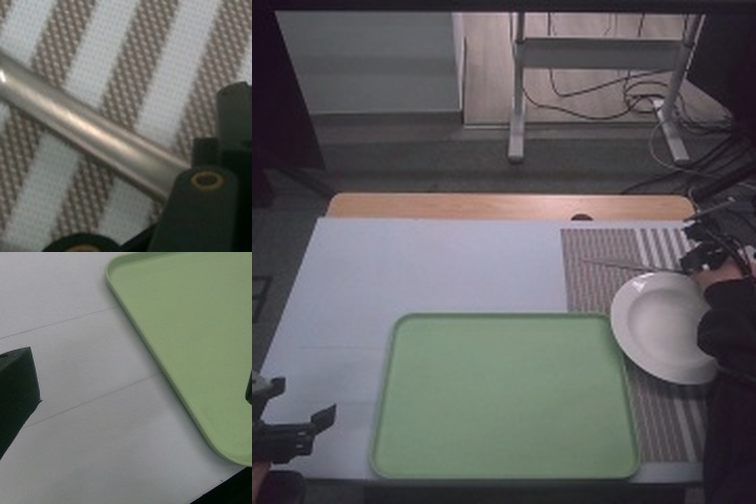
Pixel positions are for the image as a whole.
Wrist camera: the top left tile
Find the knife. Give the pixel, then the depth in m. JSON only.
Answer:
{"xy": [6, 80], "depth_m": 0.116}

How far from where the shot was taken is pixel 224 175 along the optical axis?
7.1 centimetres

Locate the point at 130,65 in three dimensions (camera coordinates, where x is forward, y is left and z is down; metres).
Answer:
(0.114, -0.002, -0.017)

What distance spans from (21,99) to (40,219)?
0.03 meters

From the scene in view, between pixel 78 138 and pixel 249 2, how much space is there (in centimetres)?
6.1

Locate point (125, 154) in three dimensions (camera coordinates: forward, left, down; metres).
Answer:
(0.110, 0.000, 0.007)

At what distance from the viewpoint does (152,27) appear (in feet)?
0.37

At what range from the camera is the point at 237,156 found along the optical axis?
0.239ft

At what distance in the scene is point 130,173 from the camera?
11.0cm

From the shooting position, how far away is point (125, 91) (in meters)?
0.11

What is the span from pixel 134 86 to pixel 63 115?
20 mm

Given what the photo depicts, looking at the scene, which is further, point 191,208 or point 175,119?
point 175,119

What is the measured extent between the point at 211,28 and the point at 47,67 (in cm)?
4.7

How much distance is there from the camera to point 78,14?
117mm

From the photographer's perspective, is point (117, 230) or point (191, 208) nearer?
point (191, 208)

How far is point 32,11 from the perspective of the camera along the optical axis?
11.9 centimetres

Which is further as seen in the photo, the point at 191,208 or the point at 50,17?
the point at 50,17

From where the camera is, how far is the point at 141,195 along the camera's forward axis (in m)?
0.11
